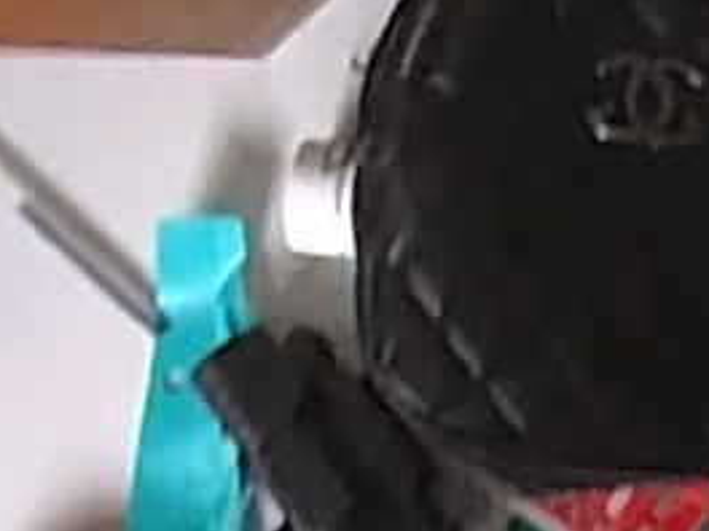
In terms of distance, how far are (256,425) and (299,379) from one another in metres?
0.02

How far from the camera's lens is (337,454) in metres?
0.65

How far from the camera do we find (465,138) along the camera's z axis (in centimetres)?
59.2

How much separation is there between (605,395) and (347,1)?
0.17 m

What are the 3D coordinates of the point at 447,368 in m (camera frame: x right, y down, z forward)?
(0.029, 0.033, 0.589)

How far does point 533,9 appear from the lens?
1.957 feet

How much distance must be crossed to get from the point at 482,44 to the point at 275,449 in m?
0.16

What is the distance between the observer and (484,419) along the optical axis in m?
0.59

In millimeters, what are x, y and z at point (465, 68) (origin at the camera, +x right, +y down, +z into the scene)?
(36, -63, 593)

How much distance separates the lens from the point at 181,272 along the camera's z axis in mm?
686

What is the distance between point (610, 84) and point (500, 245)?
64mm

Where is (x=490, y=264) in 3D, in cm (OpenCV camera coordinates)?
(4.3, 0.0, 59.1)

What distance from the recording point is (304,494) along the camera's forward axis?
0.64 metres

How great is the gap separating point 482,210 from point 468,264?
1.8 cm

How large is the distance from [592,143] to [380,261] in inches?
3.10

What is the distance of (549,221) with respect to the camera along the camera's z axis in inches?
23.35

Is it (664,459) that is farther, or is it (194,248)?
(194,248)

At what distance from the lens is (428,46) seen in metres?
0.60

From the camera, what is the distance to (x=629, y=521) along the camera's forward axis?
645 mm

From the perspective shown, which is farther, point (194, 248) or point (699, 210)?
point (194, 248)

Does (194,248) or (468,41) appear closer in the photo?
(468,41)
